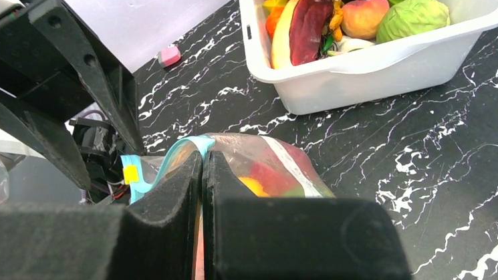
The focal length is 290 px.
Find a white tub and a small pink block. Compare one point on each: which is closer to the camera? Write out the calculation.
White tub: at (410, 64), depth ≈ 37.8 cm
Small pink block: at (169, 55), depth ≈ 70.3 cm
Depths: 37.8 < 70.3
Closer: white tub
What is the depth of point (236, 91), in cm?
59.1
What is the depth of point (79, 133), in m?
0.47
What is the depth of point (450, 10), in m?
0.42
